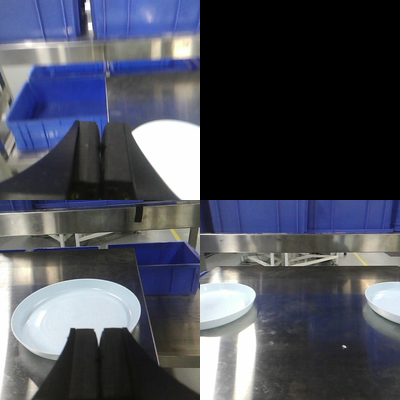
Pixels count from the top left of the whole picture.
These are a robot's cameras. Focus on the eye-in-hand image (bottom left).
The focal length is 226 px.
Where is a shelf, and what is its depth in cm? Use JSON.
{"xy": [89, 219], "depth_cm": 57.9}
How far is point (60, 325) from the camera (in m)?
0.327
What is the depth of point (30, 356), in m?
0.280
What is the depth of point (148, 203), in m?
0.606
